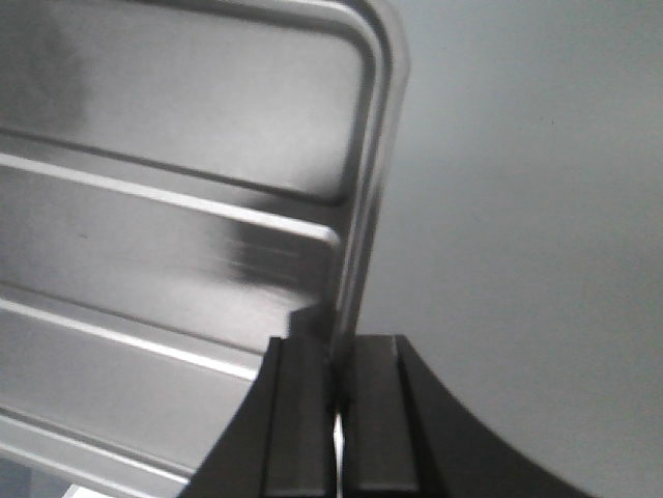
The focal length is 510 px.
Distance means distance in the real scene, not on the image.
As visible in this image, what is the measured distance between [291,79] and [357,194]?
0.03m

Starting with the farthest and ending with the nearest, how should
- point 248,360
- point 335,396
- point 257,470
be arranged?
point 248,360
point 335,396
point 257,470

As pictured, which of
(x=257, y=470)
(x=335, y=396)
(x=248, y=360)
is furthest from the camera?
(x=248, y=360)

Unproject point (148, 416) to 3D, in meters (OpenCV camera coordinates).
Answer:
(-0.055, 0.056, 0.156)

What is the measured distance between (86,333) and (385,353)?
99 millimetres

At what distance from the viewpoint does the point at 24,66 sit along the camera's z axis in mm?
140

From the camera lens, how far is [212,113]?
0.14 meters

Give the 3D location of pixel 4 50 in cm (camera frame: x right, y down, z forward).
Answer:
(-8.9, -4.9, 14.1)

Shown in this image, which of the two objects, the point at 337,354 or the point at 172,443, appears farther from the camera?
the point at 172,443

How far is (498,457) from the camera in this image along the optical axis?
6.9 centimetres

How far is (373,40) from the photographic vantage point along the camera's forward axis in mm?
122

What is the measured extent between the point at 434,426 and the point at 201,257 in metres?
0.09

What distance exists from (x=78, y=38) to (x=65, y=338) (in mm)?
86

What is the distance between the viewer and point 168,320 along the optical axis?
150mm

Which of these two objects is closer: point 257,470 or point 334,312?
point 257,470

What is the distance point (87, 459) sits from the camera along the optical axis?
16.3 cm

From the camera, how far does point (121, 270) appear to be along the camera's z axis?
0.15 metres

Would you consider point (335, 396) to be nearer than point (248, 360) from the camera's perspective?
Yes

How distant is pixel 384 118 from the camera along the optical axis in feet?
0.41

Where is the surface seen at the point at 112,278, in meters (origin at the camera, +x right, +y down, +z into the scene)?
(-0.063, 0.014, 0.149)

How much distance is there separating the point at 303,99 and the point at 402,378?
73 millimetres

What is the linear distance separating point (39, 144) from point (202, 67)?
0.05 metres

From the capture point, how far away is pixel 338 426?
0.10 meters
